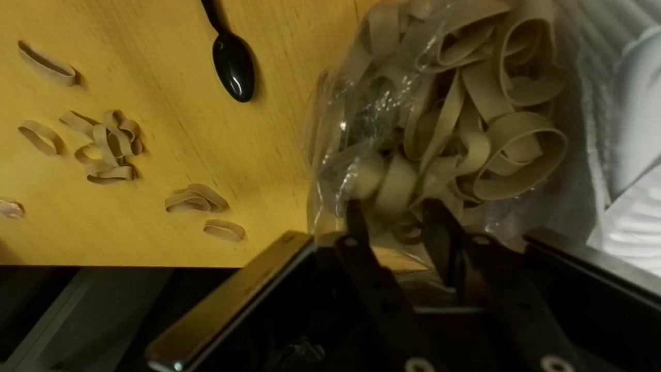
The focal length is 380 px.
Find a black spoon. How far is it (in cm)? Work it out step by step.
Pixel: (233, 61)
Endpoints: (212, 53), (245, 45)
Apparent span = √((245 - 212)² + (53 - 45)²) = 34 px
Real span ≈ 3.0 cm
Depth = focal length · real span / apparent span = 380 · 3.0 / 34 = 33.5 cm
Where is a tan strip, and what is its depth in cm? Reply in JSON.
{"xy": [35, 132], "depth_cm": 45.7}
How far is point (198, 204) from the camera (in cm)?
47.0
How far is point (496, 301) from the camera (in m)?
0.099
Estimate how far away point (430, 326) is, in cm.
9.2
